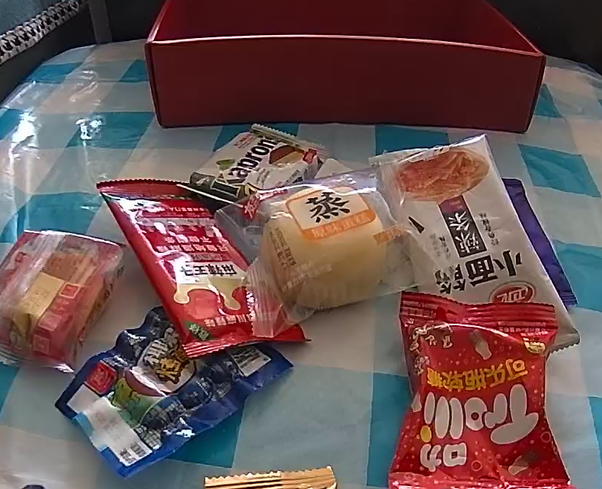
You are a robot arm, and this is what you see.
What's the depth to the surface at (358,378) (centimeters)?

25.2 centimeters.

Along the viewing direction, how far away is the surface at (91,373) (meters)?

0.239 meters.

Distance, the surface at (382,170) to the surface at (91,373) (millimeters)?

187 millimeters.

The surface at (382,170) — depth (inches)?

12.4 inches.

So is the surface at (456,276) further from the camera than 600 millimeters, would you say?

Nope.

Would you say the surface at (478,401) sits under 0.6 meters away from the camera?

Yep.

